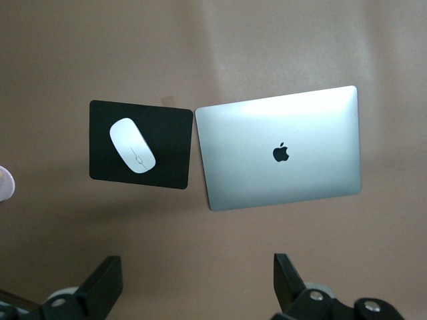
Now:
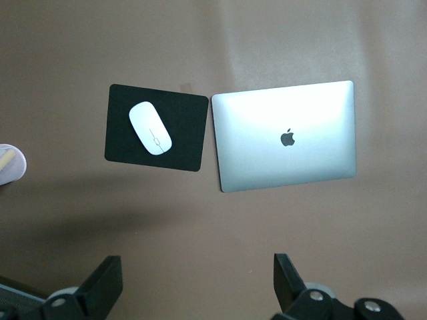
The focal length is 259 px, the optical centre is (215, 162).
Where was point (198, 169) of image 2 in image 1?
[185, 187]
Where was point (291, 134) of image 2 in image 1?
[285, 148]
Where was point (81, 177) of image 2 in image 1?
[68, 196]
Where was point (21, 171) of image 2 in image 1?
[10, 190]
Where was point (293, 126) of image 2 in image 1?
[286, 139]
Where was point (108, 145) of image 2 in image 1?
[92, 163]
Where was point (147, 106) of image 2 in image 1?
[127, 123]
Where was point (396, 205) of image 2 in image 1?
[409, 223]
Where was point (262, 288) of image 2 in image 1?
[258, 308]
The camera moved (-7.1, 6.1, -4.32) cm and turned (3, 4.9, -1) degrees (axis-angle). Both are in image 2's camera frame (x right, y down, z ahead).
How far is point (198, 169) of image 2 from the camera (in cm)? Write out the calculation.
Match in image 1: (185, 187)
Lens distortion: small
Corrected for the turn = (185, 187) rotated by (-3, -4.9, 1) degrees = (161, 200)
Parallax in x = 161 - 198 = -37 px
Pixels from centre = 161 - 215 = -54 px
Depth = (focal length * move right - pixels from centre * move ahead) / parallax = (259 * (-7.1) - (-54) * (-4.32)) / (-37) = (-1838.9 - 233.28) / (-37) = -2072.18 / (-37) = 56.0 cm
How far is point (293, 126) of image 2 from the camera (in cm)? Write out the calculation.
Match in image 1: (286, 139)
Lens distortion: small
Corrected for the turn = (286, 139) rotated by (-3, -4.9, 1) degrees = (263, 154)
Parallax in x = 263 - 293 = -30 px
Pixels from centre = 263 - 215 = 48 px
Depth = (focal length * move right - pixels from centre * move ahead) / parallax = (259 * (-7.1) - 48 * (-4.32)) / (-30) = (-1838.9 - (-207.36)) / (-30) = -1631.54 / (-30) = 54.4 cm
